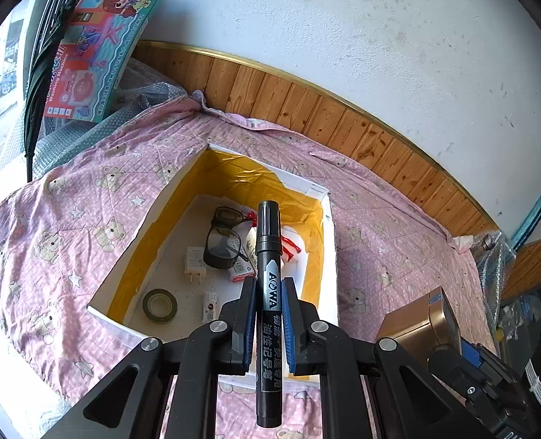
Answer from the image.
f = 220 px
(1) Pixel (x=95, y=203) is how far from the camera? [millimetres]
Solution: 312
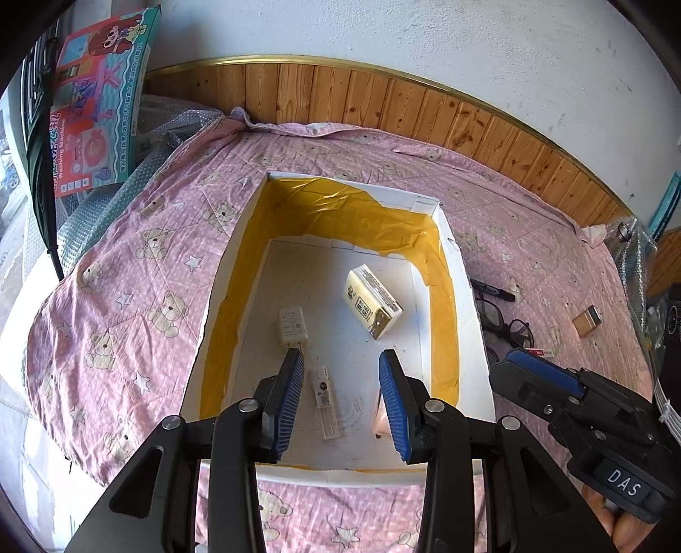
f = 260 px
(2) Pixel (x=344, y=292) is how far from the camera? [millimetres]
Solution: 327
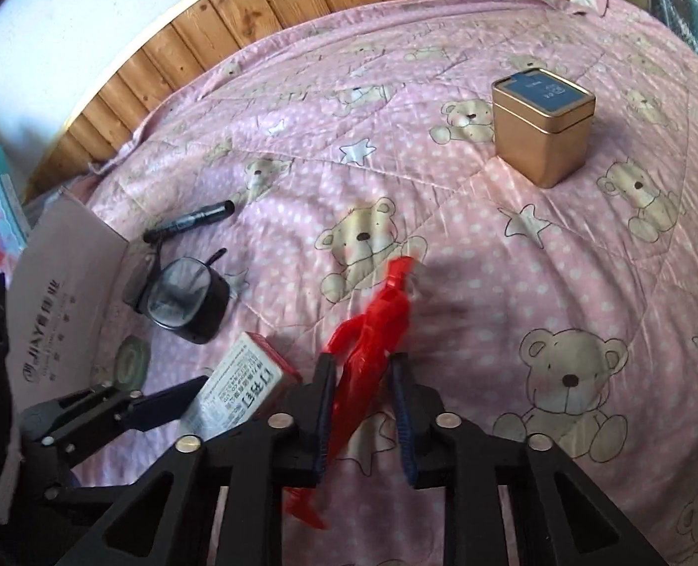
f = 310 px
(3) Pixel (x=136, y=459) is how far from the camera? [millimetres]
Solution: 152
